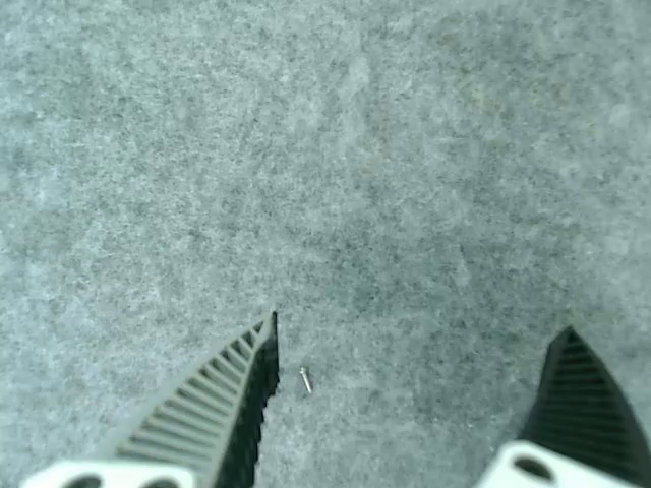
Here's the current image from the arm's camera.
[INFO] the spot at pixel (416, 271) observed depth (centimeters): 16.5
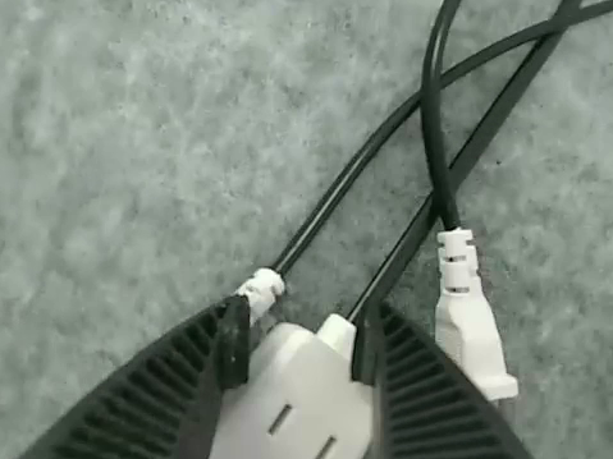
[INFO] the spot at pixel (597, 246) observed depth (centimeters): 16.4
